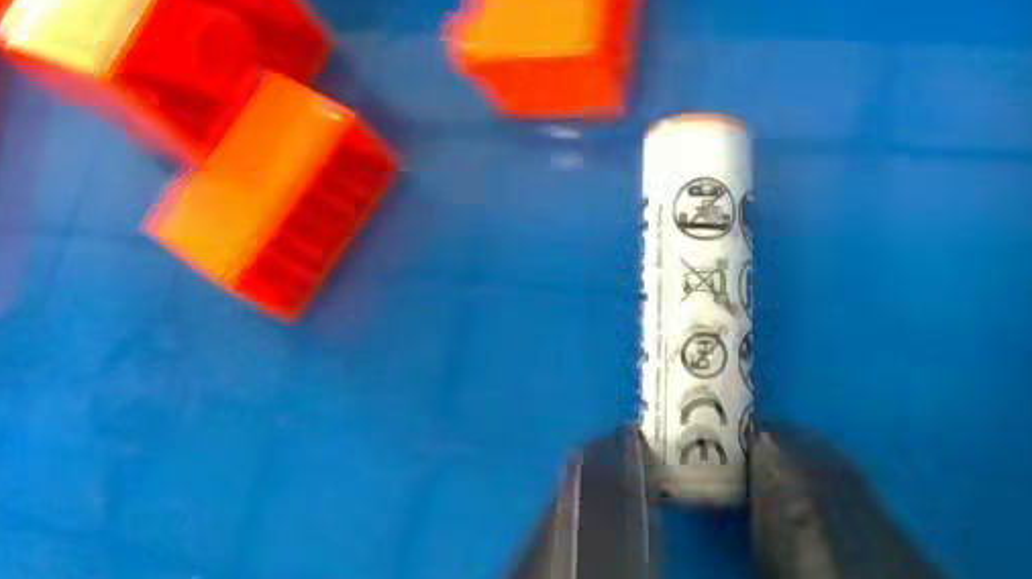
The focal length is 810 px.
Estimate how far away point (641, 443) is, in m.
0.095
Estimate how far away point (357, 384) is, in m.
0.130
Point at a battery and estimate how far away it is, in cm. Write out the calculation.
Position in the image: (698, 308)
Edge pixels: (695, 115), (695, 502)
Apparent span = 502 - 115 = 387 px
Real span ≈ 4.8 cm
Depth = focal length · real span / apparent span = 810 · 4.8 / 387 = 10.0 cm
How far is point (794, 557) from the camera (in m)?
0.074
